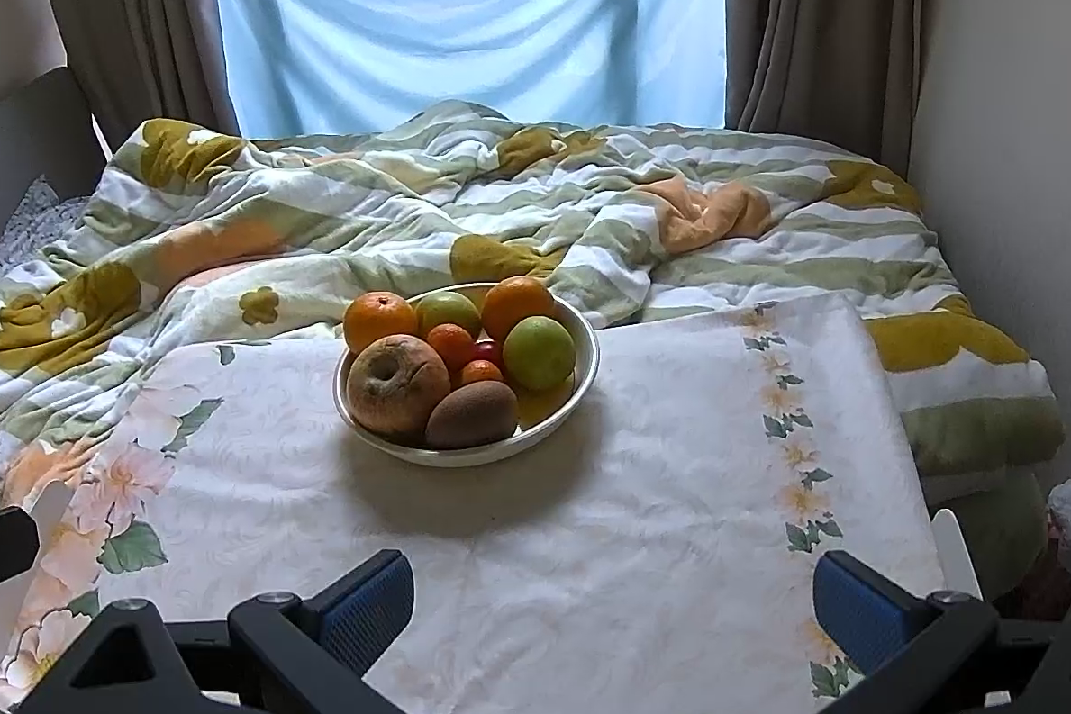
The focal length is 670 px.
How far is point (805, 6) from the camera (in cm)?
123.9
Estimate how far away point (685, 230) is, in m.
1.01
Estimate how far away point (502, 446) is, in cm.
41.6
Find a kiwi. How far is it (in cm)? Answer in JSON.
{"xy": [481, 412], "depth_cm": 42.2}
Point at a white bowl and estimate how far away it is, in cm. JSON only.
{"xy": [586, 347], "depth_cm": 49.8}
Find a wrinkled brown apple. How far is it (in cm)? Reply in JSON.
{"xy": [396, 384], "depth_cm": 41.7}
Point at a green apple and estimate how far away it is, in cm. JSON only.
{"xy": [536, 347], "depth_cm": 47.3}
